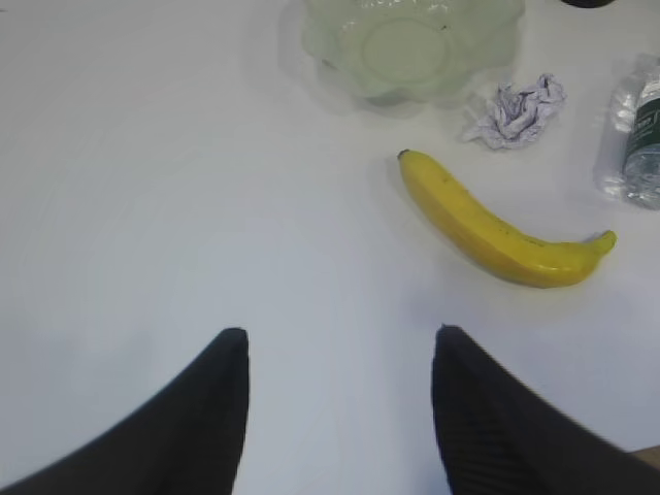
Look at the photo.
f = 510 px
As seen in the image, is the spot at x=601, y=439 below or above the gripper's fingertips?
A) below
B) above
A
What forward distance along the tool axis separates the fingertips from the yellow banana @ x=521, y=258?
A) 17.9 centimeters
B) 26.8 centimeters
B
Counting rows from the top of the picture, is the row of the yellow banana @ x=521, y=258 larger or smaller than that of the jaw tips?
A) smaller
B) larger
A
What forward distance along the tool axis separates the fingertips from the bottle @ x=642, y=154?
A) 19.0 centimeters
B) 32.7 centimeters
B
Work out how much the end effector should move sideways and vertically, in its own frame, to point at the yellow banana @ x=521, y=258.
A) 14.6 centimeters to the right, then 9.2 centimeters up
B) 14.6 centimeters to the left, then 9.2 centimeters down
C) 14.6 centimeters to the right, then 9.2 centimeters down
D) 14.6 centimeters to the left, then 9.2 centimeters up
C
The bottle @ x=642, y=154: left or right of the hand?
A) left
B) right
B
